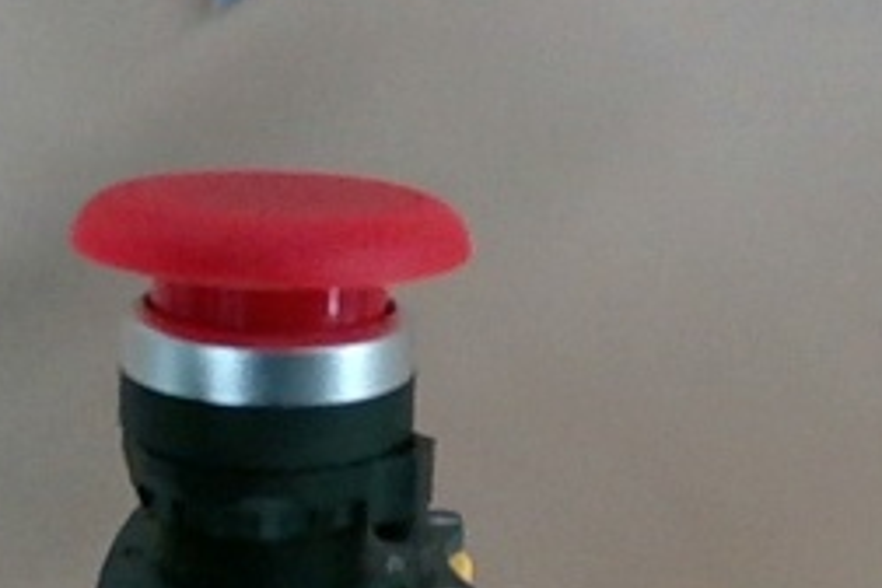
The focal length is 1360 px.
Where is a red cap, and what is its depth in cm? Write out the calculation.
Position in the image: (264, 260)
Opposite edges: (92, 259), (463, 259)
Size in the image = 463 − 92 = 371 px
Actual size ≈ 3.8 cm
Distance from the camera = focal length × actual size / size in the image = 1360 × 3.8 / 371 = 13.9 cm
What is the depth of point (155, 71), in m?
0.360
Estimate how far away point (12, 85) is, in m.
0.361
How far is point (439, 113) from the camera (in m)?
0.362
